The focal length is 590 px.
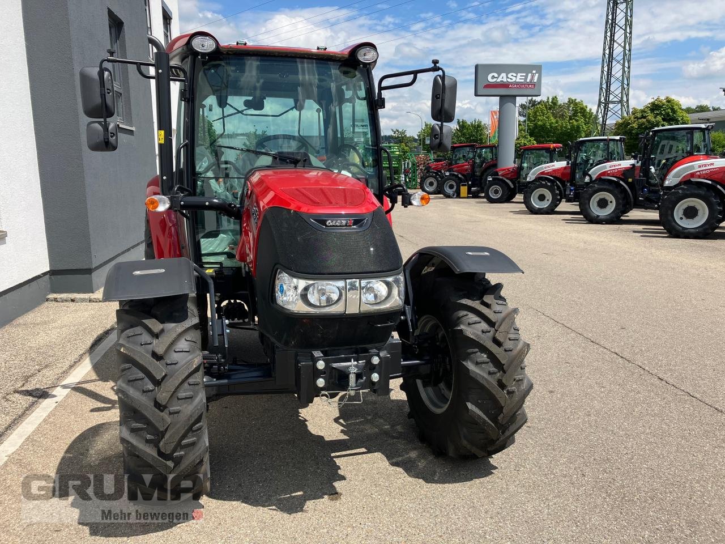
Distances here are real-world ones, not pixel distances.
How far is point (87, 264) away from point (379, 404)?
497 cm

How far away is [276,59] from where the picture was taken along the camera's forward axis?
4023 millimetres

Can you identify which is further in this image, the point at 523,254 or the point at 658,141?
the point at 658,141

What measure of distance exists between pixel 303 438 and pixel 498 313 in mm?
1485

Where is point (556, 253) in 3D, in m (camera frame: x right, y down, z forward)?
(3.71, -0.35, 11.37)

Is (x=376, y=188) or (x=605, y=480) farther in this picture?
(x=376, y=188)

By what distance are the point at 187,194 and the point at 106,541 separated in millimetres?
2118

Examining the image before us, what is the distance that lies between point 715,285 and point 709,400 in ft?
15.6

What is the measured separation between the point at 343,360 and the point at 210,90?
2134 mm

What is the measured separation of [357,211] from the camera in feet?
9.71

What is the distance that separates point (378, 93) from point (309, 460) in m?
2.54

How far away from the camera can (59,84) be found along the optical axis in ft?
23.6

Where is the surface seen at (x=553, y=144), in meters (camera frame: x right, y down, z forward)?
(7.39, -4.93, 23.05)

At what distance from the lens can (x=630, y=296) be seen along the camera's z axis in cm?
768

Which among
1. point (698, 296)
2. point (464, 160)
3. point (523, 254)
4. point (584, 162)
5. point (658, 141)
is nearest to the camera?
point (698, 296)

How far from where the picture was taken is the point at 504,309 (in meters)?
3.29

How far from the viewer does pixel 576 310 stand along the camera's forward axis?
7043mm

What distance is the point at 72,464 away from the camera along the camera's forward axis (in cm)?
342

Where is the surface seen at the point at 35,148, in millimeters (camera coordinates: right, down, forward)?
(-3963, -1500, 7199)

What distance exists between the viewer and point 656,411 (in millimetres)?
4188

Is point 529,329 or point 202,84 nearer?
point 202,84

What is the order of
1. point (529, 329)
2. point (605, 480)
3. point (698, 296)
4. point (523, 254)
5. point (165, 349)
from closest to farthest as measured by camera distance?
point (165, 349), point (605, 480), point (529, 329), point (698, 296), point (523, 254)

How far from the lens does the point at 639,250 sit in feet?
38.1
